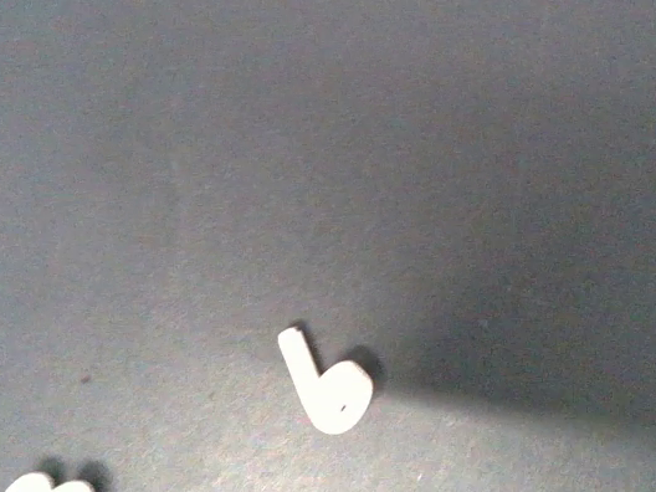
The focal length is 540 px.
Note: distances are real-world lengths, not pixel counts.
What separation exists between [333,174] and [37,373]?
0.114 meters

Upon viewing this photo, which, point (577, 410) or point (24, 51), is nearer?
point (577, 410)

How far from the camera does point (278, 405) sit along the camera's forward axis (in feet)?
0.511

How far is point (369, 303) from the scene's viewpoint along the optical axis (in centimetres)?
15.2

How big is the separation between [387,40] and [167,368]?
118 mm

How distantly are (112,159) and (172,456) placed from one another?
9.4 cm

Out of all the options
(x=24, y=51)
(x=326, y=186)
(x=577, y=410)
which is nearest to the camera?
(x=577, y=410)

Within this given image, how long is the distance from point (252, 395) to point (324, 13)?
0.116 metres

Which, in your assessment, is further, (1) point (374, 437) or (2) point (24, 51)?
(2) point (24, 51)

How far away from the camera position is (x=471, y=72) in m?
0.150

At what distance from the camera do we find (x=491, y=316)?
5.64 inches

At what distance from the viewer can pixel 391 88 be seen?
0.508ft

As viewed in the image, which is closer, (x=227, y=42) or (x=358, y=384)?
(x=358, y=384)

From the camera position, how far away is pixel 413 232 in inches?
5.91

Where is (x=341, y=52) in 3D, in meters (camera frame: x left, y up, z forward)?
(-0.004, 0.058, 0.160)

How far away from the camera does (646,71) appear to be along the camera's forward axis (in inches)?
5.44

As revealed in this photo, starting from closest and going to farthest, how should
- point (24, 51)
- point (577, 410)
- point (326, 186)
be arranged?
point (577, 410) → point (326, 186) → point (24, 51)

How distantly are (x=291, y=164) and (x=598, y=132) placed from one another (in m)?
0.086

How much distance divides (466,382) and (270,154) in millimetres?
86

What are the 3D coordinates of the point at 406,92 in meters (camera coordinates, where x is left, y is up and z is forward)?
(-0.023, 0.044, 0.154)

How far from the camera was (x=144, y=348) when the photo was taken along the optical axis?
0.168 metres

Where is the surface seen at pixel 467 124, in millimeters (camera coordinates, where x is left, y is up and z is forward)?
(-39, 34, 149)

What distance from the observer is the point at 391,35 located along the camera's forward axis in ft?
0.512
